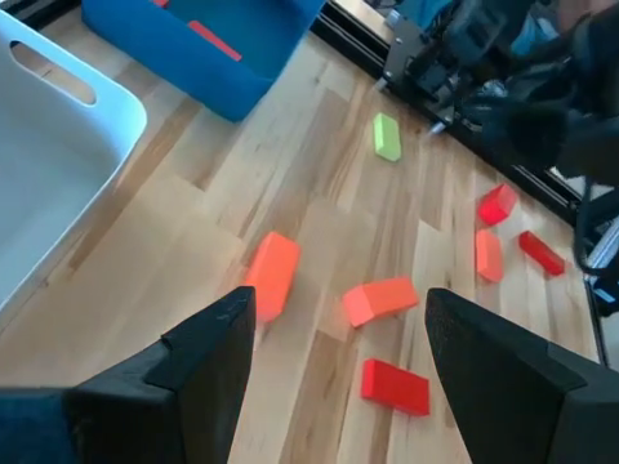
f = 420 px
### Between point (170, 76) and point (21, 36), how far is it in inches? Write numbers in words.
six inches

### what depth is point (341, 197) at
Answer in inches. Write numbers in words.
seventeen inches

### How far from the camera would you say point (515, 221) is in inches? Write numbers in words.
twenty-four inches

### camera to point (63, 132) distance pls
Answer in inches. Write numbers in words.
twelve inches

